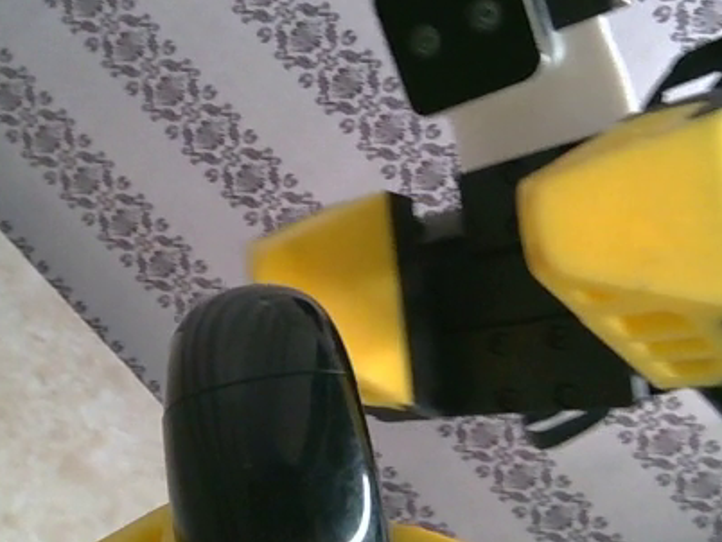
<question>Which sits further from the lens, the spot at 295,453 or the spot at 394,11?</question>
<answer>the spot at 394,11</answer>
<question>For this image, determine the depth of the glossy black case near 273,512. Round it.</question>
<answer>roughly 6 centimeters</answer>
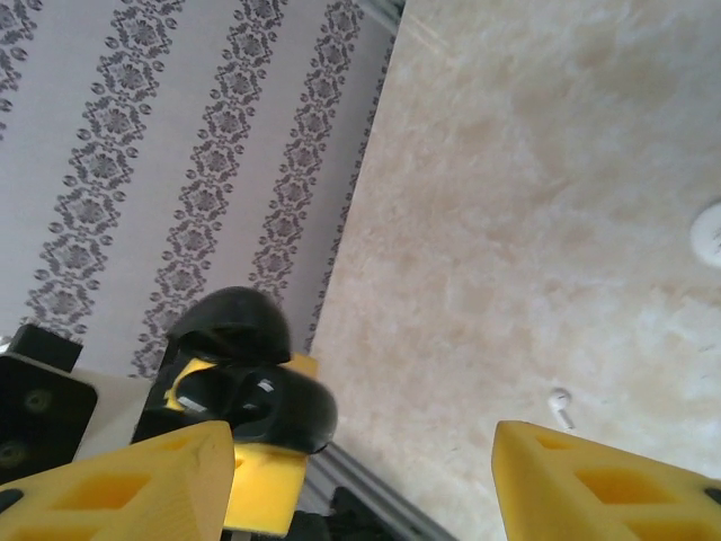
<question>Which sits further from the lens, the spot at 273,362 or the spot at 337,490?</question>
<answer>the spot at 337,490</answer>
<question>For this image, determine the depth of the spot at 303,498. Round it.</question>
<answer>roughly 63 centimeters</answer>
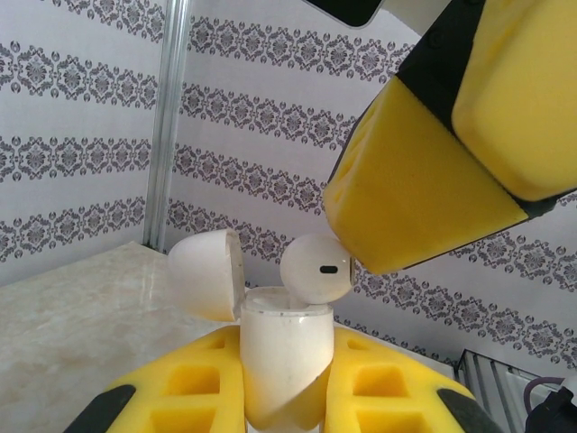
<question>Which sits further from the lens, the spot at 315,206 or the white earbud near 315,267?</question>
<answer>the spot at 315,206</answer>
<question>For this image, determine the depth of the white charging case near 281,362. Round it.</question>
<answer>roughly 7 centimeters</answer>
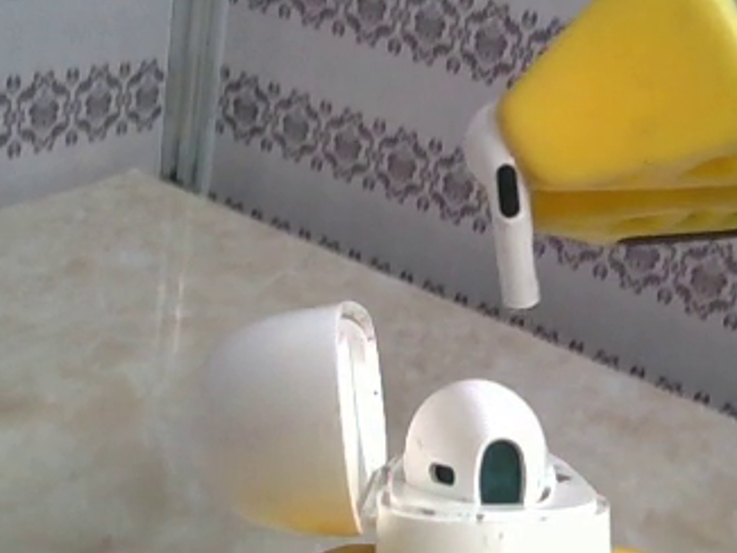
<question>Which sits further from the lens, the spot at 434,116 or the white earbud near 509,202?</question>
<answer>the spot at 434,116</answer>
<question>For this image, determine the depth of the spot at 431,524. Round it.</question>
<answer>roughly 7 centimeters</answer>
